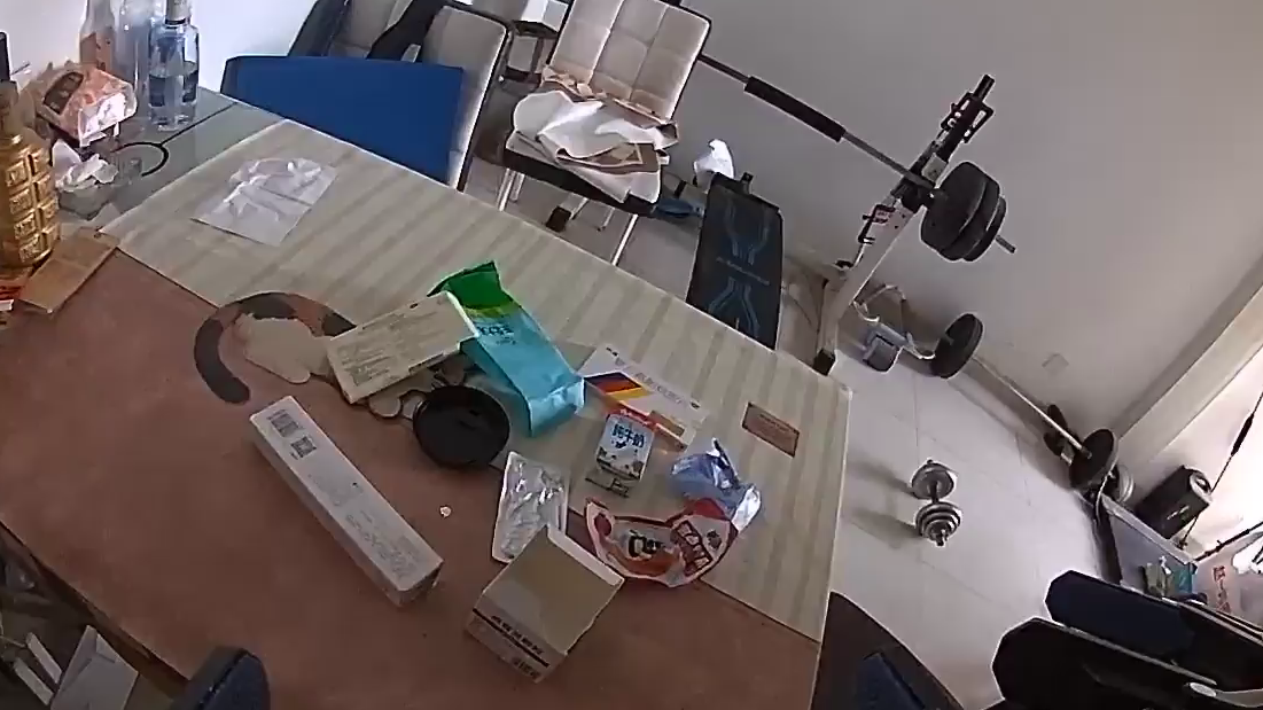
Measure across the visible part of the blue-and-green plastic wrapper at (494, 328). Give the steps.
Actual size ≈ 19.2 cm
Edge pixels: (454, 274), (563, 420)
Size in the image = √((563 - 454)² + (420 - 274)²) = 182 px
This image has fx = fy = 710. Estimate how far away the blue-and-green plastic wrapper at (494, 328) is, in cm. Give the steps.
Distance from the camera = focal length × actual size / size in the image = 710 × 19.2 / 182 = 74.9 cm
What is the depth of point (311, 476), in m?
0.544
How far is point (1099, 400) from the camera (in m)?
2.405
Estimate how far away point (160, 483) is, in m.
0.524
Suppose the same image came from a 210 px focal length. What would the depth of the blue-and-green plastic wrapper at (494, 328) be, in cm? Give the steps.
Distance from the camera = focal length × actual size / size in the image = 210 × 19.2 / 182 = 22.2 cm
